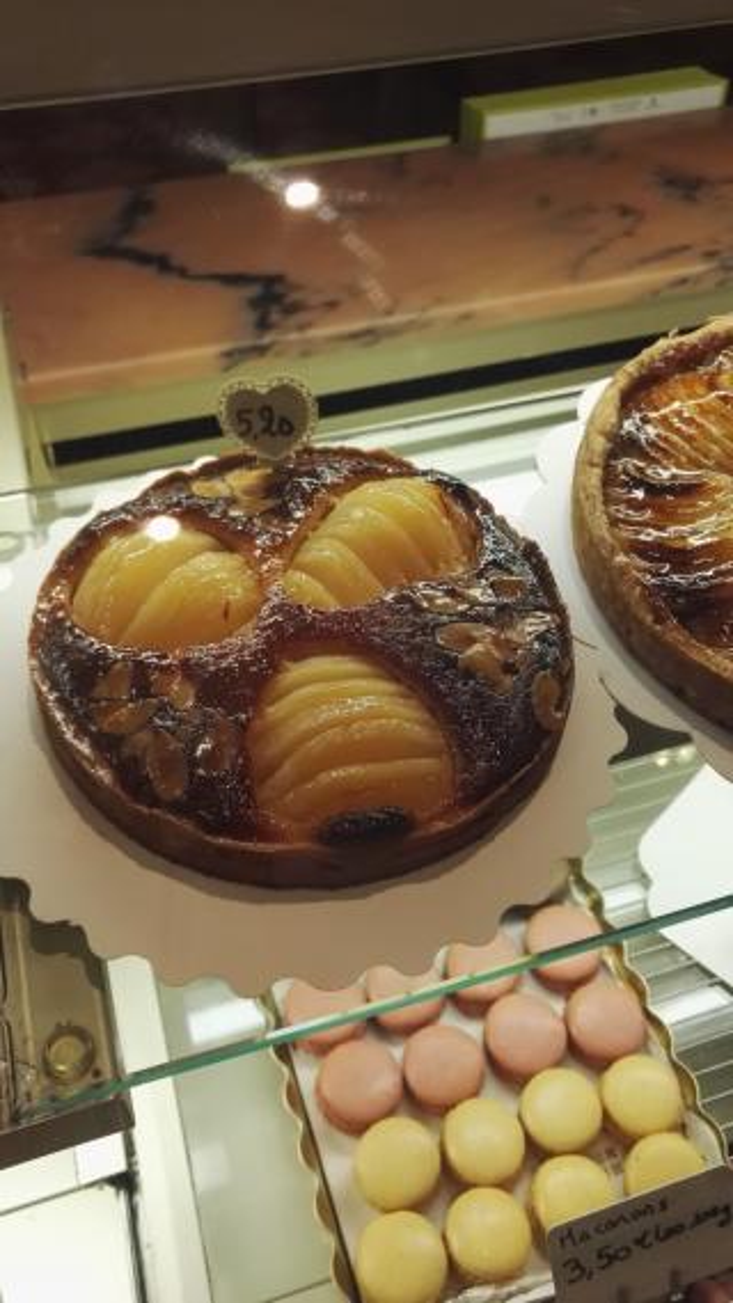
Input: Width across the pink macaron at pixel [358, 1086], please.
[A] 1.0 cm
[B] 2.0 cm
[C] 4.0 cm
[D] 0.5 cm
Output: C
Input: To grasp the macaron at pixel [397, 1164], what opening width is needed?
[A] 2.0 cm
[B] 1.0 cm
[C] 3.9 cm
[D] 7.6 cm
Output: C
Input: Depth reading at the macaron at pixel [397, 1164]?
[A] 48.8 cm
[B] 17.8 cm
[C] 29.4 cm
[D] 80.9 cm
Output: D
